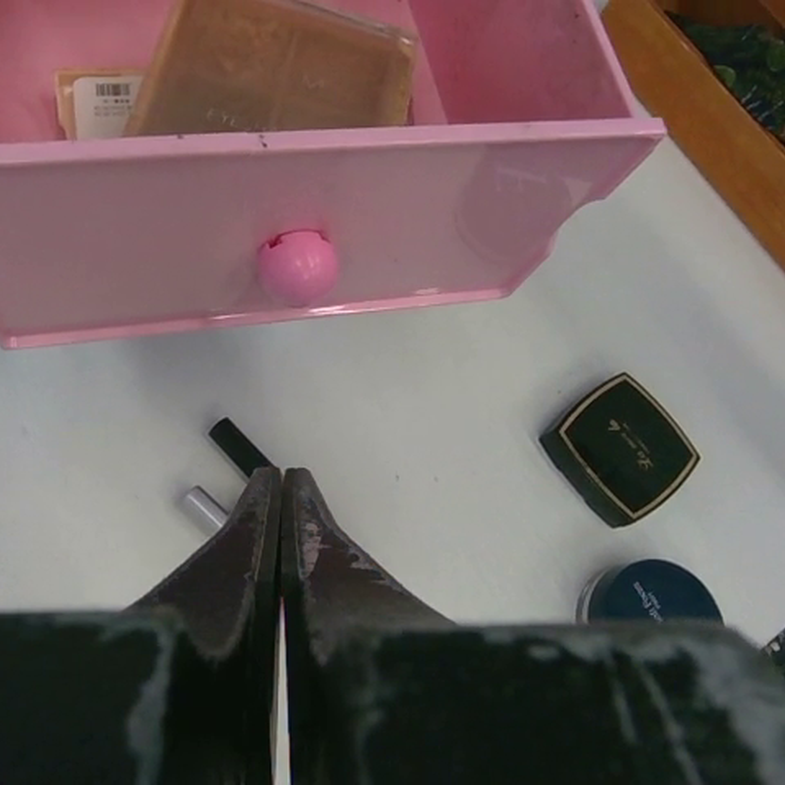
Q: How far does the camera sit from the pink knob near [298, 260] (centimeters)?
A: 15.9 centimeters
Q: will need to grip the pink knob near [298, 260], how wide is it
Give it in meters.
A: 0.018 meters
